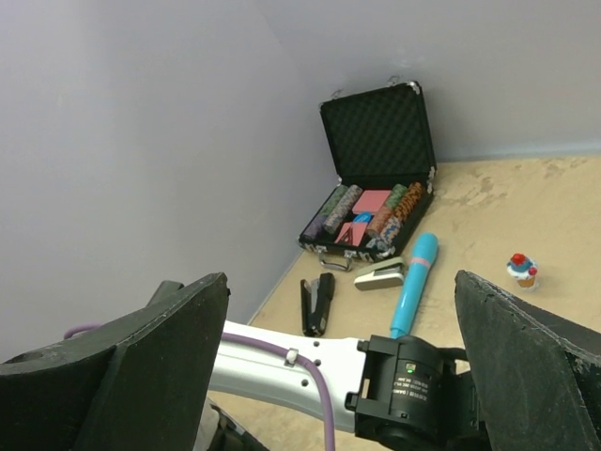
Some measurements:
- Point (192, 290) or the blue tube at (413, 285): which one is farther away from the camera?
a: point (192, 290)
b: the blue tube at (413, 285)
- b
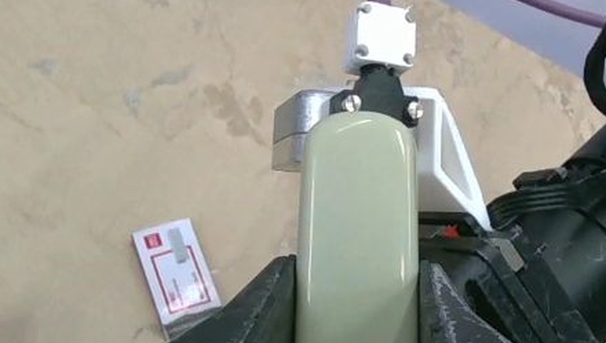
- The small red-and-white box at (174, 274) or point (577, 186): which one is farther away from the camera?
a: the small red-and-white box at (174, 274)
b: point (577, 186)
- a
